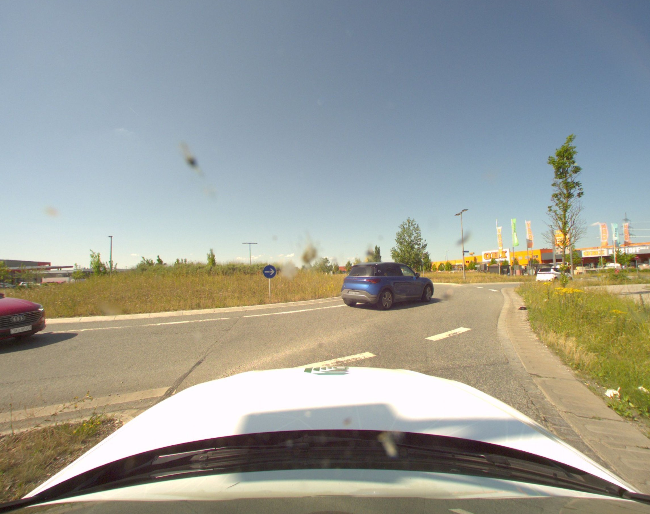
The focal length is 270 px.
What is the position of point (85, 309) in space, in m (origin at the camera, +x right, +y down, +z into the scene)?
(-8.53, 1.85, 9.64)

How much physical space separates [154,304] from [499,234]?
48.4m

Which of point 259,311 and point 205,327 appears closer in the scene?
point 205,327

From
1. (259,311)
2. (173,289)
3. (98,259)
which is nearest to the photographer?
(259,311)

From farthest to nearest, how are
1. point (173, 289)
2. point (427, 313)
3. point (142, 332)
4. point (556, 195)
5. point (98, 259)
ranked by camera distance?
point (98, 259), point (173, 289), point (556, 195), point (427, 313), point (142, 332)

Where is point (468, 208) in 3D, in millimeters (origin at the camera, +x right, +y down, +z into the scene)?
(13611, -4481, 26359)

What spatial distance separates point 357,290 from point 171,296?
8654 millimetres

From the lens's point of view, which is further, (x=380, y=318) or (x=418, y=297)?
(x=418, y=297)

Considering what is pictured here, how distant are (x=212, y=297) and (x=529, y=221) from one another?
51.6 m

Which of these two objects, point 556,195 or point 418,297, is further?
point 556,195

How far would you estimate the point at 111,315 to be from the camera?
902 cm

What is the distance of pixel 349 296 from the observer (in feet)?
30.4

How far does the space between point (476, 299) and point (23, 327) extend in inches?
551

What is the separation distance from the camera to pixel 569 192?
11039mm

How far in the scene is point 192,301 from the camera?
37.0ft

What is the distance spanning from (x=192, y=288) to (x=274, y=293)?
13.1ft

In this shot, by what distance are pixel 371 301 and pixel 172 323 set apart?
5980 millimetres

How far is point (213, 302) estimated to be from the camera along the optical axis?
11.6m

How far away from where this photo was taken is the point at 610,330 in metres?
5.35

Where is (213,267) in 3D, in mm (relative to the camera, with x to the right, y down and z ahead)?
(-7135, 667, 17404)

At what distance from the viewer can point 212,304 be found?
1076 cm

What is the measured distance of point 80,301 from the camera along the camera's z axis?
10927 millimetres

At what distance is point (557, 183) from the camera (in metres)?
11.3
